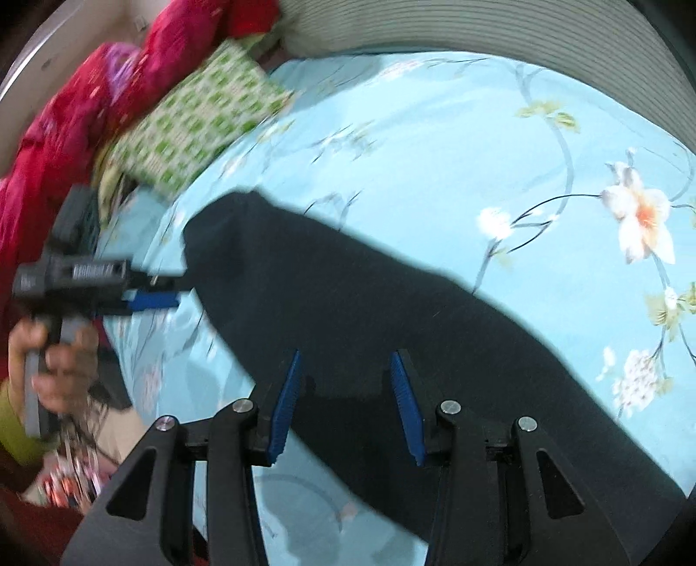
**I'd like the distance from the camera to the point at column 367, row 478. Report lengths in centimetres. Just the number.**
13.8

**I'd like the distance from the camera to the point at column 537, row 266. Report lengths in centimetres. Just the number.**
16.5

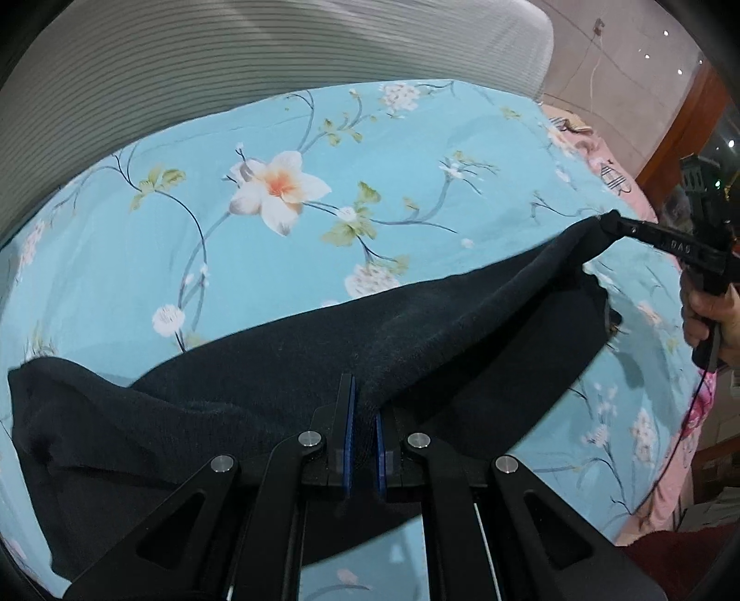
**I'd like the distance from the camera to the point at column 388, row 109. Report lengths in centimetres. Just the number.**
33.9

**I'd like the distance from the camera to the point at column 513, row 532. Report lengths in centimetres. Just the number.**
4.4

